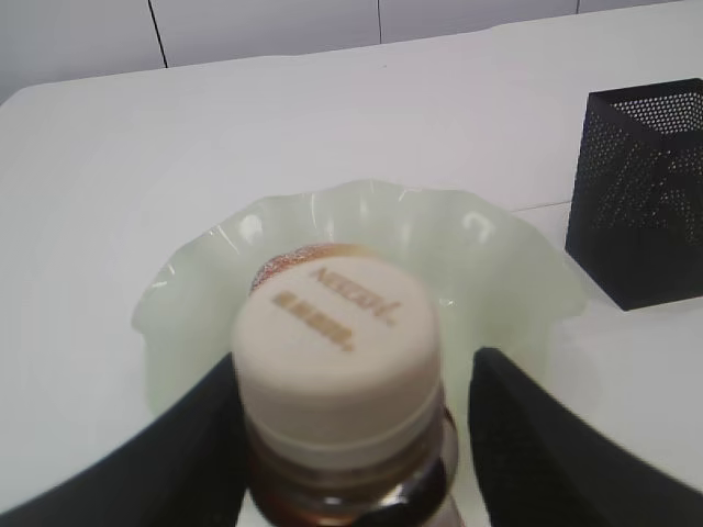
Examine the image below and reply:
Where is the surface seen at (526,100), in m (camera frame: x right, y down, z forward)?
(0.202, -0.169, 0.633)

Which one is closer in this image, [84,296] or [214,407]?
[214,407]

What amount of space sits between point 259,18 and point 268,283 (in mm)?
972

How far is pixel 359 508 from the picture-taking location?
0.084m

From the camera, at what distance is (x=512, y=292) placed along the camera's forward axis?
0.961 ft

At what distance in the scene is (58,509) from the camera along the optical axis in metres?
0.064

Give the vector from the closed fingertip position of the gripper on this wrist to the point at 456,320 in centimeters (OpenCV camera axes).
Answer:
(5.8, 1.2, 19.7)

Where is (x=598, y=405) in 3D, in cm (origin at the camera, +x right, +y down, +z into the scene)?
(11.8, 7.7, 26.2)

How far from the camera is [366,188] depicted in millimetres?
367

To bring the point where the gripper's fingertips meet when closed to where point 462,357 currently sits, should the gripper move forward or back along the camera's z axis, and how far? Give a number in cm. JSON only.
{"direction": "forward", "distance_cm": 17.2}

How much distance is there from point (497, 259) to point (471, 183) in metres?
0.167

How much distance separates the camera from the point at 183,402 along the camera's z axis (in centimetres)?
9.4

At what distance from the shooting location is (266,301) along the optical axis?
86 millimetres

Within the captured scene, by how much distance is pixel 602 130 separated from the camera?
311mm

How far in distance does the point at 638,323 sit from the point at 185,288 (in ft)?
0.838

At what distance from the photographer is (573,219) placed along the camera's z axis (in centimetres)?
36.1

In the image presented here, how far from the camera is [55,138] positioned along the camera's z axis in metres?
0.661

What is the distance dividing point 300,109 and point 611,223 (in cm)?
44.7

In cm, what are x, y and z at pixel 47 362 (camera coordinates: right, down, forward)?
(-18.2, 7.0, 32.5)

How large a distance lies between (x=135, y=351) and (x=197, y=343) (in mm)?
73

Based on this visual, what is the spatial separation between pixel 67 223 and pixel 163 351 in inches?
11.02

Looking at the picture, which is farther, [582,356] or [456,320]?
[456,320]

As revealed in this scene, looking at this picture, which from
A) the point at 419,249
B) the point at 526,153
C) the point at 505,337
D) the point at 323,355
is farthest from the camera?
the point at 526,153

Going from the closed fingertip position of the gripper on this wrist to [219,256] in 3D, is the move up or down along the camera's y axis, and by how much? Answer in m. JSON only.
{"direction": "up", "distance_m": 0.025}

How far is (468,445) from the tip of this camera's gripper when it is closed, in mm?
148

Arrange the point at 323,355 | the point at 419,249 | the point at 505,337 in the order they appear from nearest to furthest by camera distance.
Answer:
the point at 323,355 < the point at 505,337 < the point at 419,249

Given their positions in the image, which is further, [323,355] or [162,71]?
[162,71]
